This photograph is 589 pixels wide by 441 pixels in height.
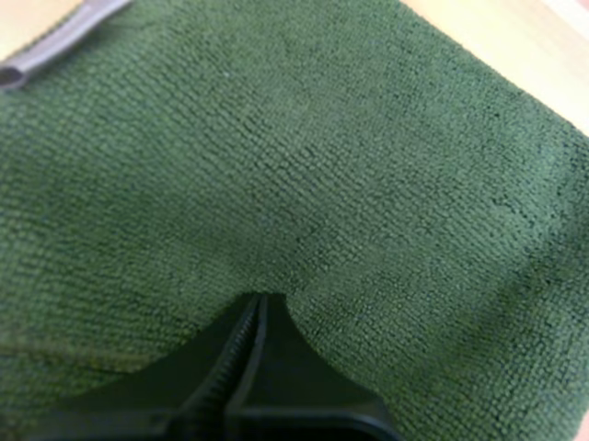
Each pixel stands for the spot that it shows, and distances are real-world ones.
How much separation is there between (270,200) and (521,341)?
0.104 metres

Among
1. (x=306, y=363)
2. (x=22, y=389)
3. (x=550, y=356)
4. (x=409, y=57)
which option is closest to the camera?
(x=306, y=363)

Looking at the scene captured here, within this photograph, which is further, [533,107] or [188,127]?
[533,107]

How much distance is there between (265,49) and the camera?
135 mm

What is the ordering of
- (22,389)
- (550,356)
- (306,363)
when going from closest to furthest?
(306,363), (22,389), (550,356)

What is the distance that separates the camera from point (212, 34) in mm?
130

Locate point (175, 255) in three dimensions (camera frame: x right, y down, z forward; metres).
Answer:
(-0.041, 0.012, 0.116)

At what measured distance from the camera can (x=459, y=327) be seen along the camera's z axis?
0.426 ft

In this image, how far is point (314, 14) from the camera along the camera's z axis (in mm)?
141

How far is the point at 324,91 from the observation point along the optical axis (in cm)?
13.8

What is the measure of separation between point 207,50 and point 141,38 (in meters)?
0.023

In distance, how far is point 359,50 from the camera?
0.143m

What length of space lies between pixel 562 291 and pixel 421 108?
0.090 meters

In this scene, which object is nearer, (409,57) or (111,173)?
(111,173)

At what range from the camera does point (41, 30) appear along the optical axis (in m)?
0.118

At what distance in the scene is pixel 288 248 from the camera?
12.2 centimetres

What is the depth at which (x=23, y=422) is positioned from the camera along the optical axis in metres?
0.096

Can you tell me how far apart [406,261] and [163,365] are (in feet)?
0.297

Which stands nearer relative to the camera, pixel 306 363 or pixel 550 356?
pixel 306 363

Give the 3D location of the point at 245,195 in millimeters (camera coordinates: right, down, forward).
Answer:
(-19, -8, 122)

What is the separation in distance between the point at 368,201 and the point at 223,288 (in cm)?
6.0

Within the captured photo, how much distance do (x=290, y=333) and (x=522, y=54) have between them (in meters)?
0.165

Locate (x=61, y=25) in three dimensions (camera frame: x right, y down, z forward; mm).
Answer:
(-79, -64, 118)
